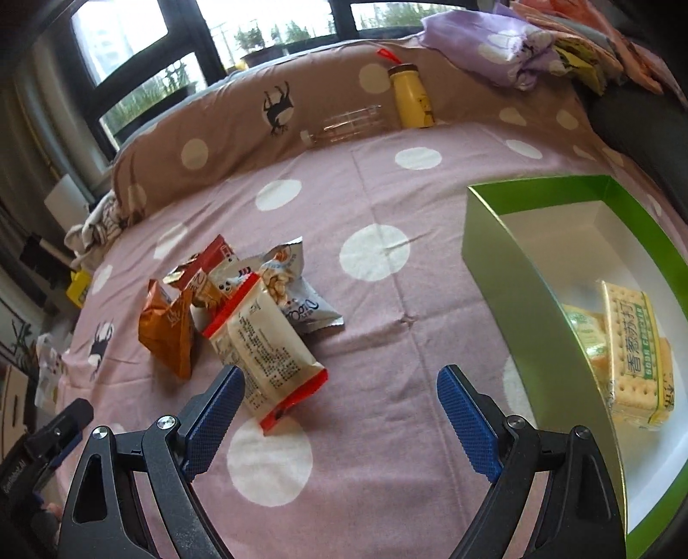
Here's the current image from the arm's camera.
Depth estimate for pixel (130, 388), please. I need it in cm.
It's roughly 21.0 cm from the lens.
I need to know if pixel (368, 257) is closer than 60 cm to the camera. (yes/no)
Yes
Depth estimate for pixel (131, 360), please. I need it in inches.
Estimated at 9.2 in.
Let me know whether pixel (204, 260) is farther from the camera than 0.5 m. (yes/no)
No
